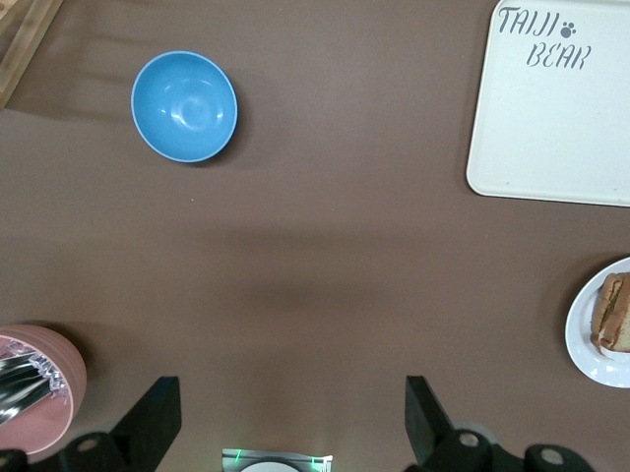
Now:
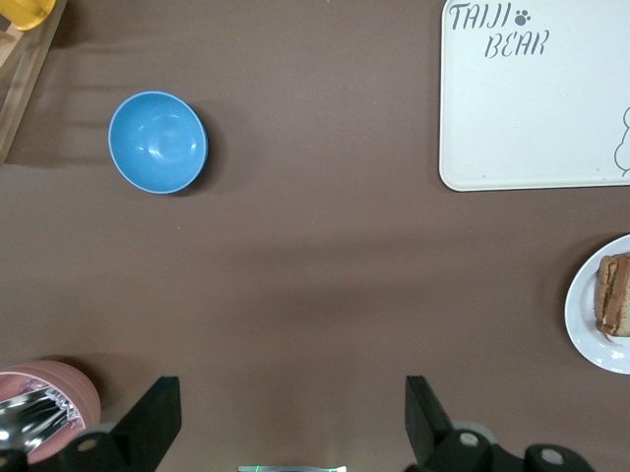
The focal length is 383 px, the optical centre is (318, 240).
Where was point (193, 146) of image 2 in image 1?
[219, 115]
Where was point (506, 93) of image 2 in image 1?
[541, 104]
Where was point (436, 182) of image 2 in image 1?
[461, 183]
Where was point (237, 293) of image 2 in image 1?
[245, 274]
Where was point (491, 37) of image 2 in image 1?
[535, 45]
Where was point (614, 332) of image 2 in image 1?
[611, 347]
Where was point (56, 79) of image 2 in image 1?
[75, 23]
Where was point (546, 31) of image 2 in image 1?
[589, 47]
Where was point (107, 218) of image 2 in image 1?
[115, 181]
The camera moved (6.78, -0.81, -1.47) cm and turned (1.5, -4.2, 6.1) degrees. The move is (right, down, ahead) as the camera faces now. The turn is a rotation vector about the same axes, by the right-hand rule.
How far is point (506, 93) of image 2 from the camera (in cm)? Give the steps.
Same point in image 1: (541, 104)
Lens distortion: small
Corrected for the turn = (541, 104) rotated by (-1.5, 4.2, -6.1) degrees = (562, 84)
Disparity in x = 562 - 506 = 56 px
Pixels from centre = 562 - 318 = 244 px
Depth = (focal length * move right - pixels from centre * move ahead) / disparity = (383 * 6.78 - 244 * (-1.47)) / 56 = (2596.74 - (-358.68)) / 56 = 2955.42 / 56 = 52.8 cm
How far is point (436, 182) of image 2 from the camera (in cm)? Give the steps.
Same point in image 1: (461, 183)
Lens distortion: small
Corrected for the turn = (461, 183) rotated by (-1.5, 4.2, -6.1) degrees = (487, 175)
Disparity in x = 487 - 436 = 51 px
Pixels from centre = 487 - 318 = 169 px
Depth = (focal length * move right - pixels from centre * move ahead) / disparity = (383 * 6.78 - 169 * (-1.47)) / 51 = (2596.74 - (-248.43)) / 51 = 2845.17 / 51 = 55.8 cm
